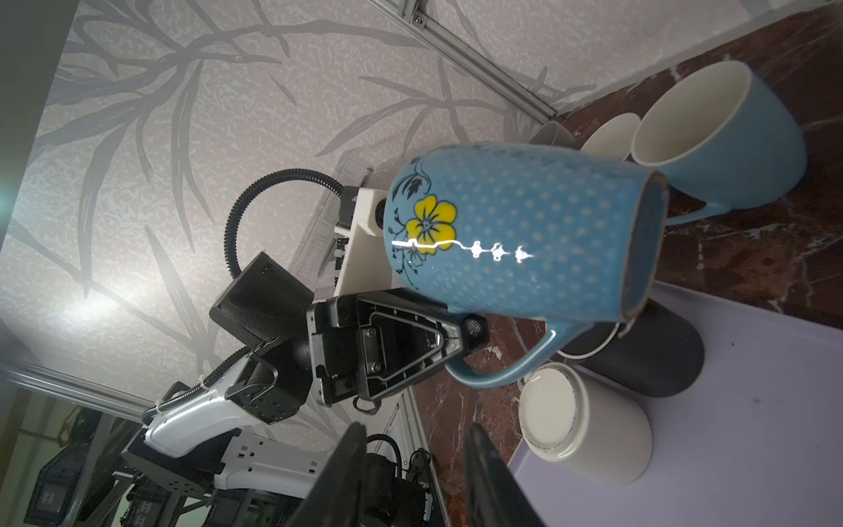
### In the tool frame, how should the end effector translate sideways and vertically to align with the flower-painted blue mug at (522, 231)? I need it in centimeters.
The in-plane displacement from the gripper axis to the flower-painted blue mug at (522, 231) amounts to 4.2 cm to the right and 5.0 cm up.

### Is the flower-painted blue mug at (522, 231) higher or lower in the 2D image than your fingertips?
The flower-painted blue mug at (522, 231) is higher in the 2D image.

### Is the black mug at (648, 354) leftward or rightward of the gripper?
Right, I think.

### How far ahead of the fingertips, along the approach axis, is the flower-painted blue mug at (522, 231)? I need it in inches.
The flower-painted blue mug at (522, 231) is 1.5 in ahead.

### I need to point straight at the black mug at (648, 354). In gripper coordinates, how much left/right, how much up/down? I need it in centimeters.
The in-plane displacement from the gripper axis to the black mug at (648, 354) amounts to 19.4 cm to the right and 7.9 cm down.

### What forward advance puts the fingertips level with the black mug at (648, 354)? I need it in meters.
0.120 m ahead.

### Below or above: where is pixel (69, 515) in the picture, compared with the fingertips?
In the picture, pixel (69, 515) is below the fingertips.

